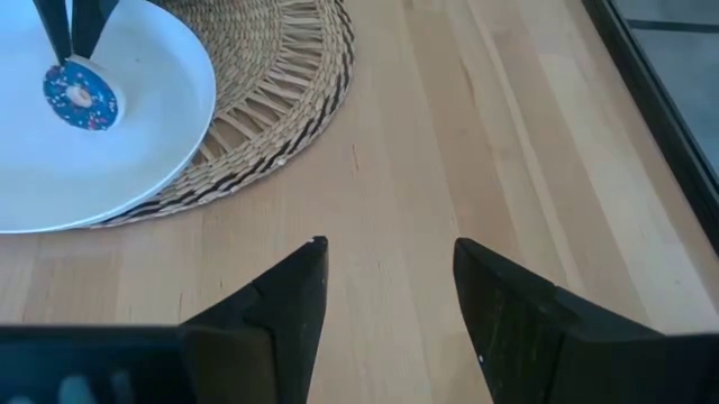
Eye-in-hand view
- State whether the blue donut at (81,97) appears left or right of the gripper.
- Left
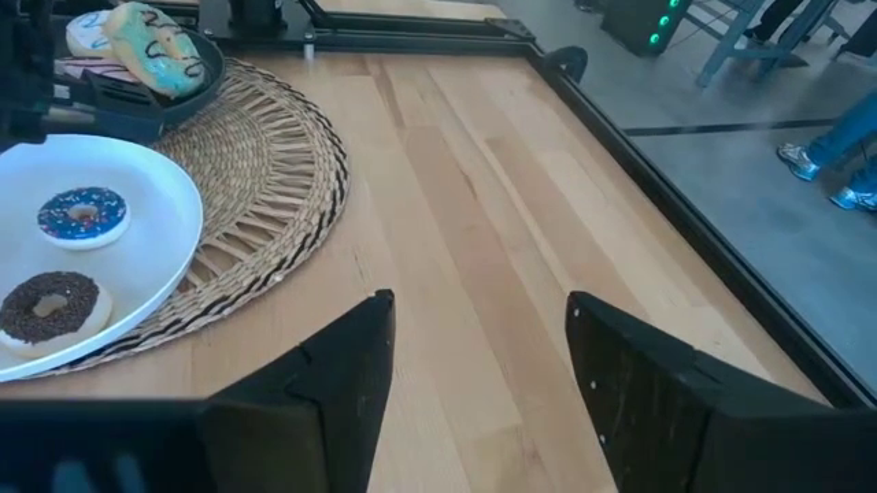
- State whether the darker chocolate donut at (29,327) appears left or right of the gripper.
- Left
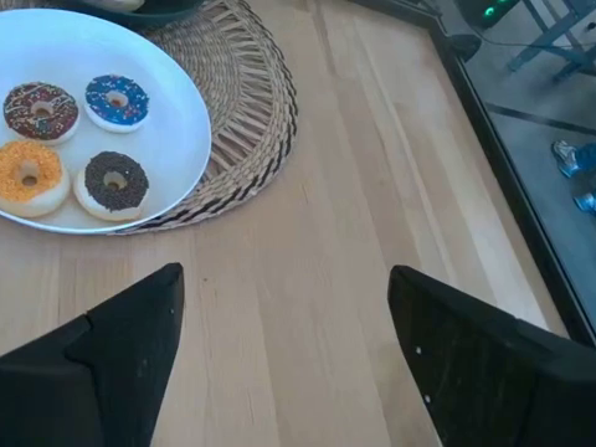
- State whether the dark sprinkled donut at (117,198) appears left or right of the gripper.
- Left
